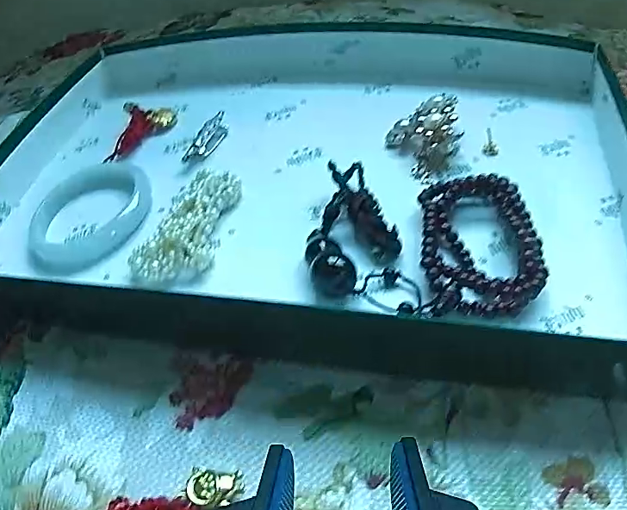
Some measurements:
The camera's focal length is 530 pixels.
Input: Out of the point at <434, 146> and the point at <263, 338>, which one is the farther away?
Output: point at <434, 146>
Input: Out of the point at <98, 369> and the point at <329, 175>, which one is the farther away?
Output: point at <329, 175>
Input: Out of the point at <331, 422> and the point at <443, 149>, which one is the farther away?
Output: point at <443, 149>
Input: what is distance of the point at <382, 415> to the camera
(Unit: centimeters)
Output: 16.2
Input: Roughly how far is the point at <382, 415> from the point at <98, 369> in the actual scene in centimeters?
Output: 11.0
